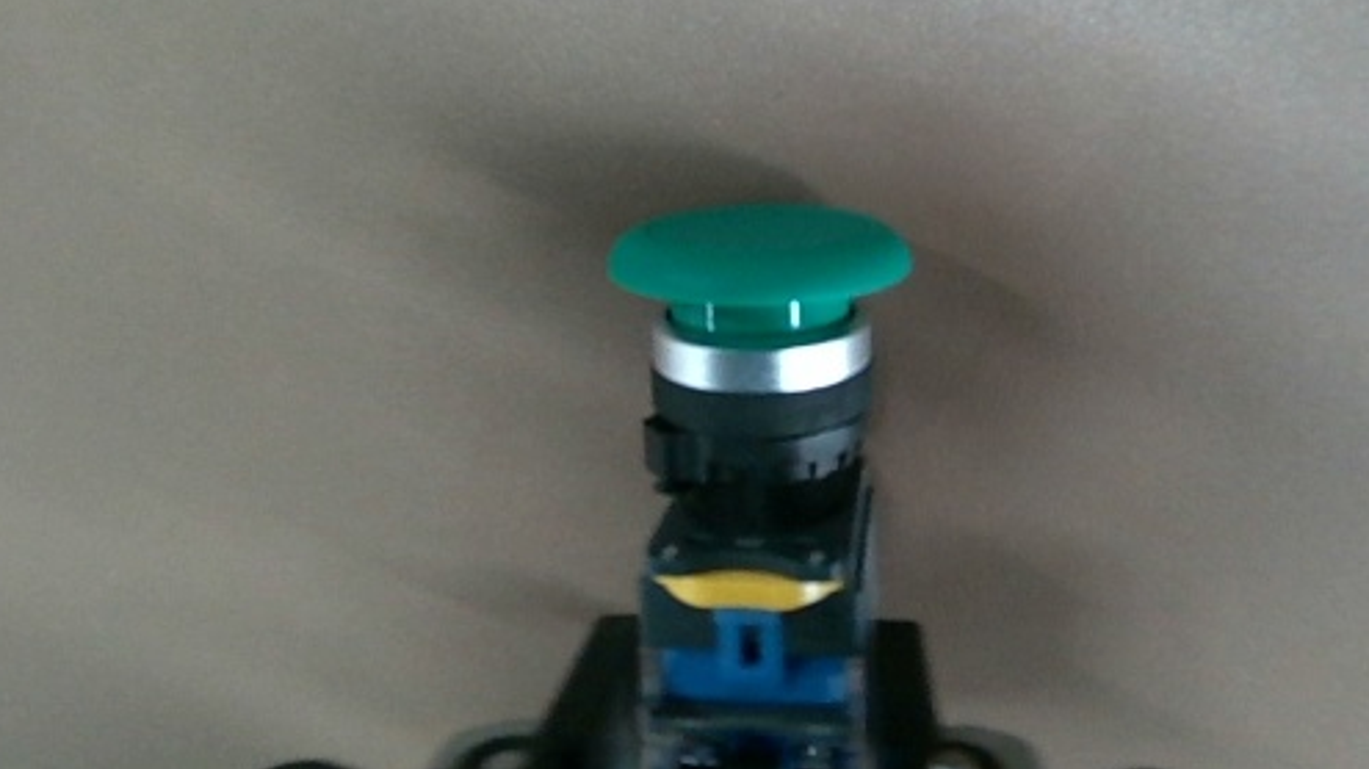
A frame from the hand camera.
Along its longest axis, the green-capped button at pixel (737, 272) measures four centimetres.
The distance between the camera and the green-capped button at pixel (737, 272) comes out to thirteen centimetres.
